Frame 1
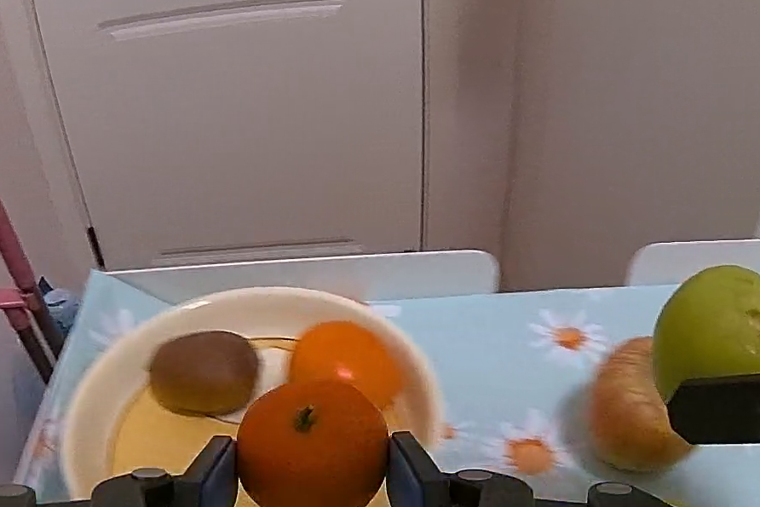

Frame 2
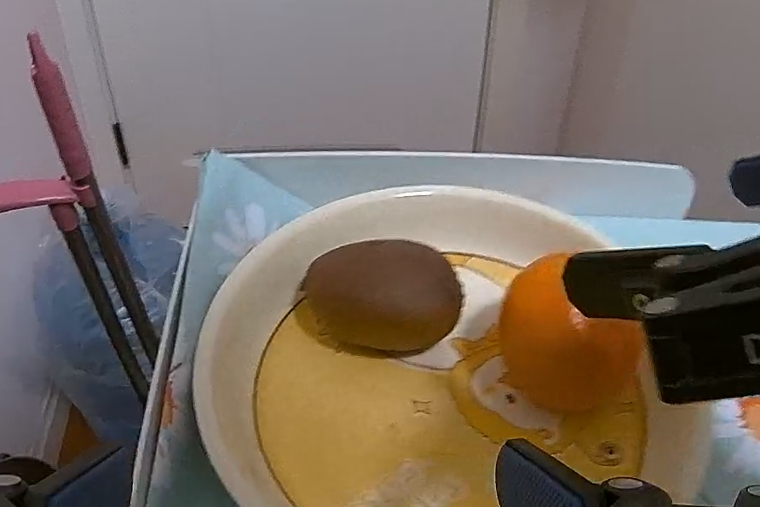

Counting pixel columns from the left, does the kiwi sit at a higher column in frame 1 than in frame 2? No.
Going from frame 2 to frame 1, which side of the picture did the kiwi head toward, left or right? Left.
